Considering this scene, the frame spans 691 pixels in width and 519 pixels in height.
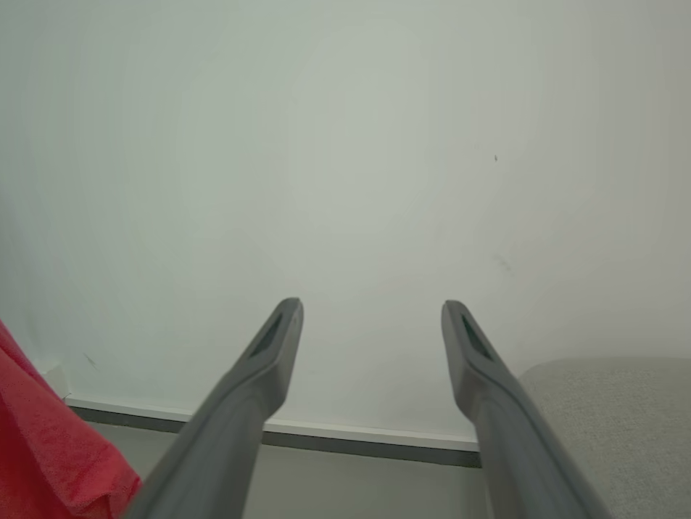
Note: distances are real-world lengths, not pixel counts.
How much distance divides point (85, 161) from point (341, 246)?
1.718 feet

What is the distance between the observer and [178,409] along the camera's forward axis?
829 mm

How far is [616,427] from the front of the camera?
0.303 meters

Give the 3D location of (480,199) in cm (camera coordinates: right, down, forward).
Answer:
(21.1, -9.4, 54.5)

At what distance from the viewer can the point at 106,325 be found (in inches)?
32.04

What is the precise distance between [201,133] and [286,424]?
59.6cm

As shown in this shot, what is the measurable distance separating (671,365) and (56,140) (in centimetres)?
107.3

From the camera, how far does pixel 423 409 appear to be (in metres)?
0.668

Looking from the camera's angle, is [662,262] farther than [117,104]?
No

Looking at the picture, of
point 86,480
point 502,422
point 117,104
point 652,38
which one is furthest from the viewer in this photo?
point 117,104

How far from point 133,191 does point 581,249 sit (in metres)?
0.800

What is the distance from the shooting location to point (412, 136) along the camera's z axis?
1.799 ft

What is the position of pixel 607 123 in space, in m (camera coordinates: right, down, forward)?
(0.369, -0.195, 0.472)

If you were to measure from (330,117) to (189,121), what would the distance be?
0.820 feet

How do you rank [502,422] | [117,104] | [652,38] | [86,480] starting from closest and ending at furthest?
[502,422], [86,480], [652,38], [117,104]

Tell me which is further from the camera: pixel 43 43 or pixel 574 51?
pixel 43 43

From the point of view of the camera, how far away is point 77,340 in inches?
33.45

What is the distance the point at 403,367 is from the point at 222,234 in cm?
42.1

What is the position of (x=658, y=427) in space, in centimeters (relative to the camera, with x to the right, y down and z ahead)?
(29.5, 15.7, 28.6)

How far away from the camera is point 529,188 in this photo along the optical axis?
0.521 metres

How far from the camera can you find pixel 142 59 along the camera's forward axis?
2.065 feet

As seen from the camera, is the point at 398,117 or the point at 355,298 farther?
the point at 355,298

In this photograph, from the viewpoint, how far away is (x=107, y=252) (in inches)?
29.80
